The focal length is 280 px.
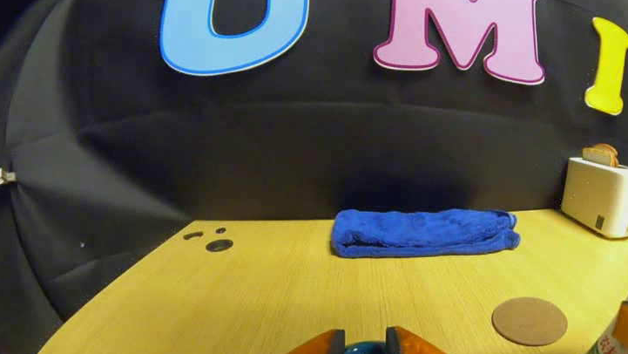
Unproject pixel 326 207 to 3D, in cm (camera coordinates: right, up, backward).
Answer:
(2.6, -7.3, -59.7)

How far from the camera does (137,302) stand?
31.6cm

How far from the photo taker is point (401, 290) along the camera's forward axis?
33.4 cm

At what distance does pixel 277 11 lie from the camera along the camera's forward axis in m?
0.411

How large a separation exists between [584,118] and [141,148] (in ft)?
3.383

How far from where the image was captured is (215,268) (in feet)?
1.399

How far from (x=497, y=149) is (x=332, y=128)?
344mm

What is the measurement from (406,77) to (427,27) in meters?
0.116

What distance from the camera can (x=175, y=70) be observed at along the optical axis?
470 millimetres

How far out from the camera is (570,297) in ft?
0.712

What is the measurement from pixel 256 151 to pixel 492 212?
1.639ft

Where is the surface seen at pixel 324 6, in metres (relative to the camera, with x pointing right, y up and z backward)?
(0.003, 0.339, -0.404)

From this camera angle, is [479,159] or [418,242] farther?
[479,159]

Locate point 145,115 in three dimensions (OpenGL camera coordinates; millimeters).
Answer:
(-371, 159, -515)

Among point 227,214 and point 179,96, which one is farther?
point 227,214

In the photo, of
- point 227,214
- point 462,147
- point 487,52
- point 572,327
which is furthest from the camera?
point 227,214

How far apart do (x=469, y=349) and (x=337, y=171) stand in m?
0.424

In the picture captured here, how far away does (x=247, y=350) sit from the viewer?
0.239 meters

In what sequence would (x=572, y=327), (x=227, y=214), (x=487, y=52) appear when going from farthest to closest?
(x=227, y=214)
(x=487, y=52)
(x=572, y=327)

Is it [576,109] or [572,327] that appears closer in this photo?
[572,327]

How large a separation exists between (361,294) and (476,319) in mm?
158

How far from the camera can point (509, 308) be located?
24.0cm

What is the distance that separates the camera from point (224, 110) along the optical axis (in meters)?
0.507
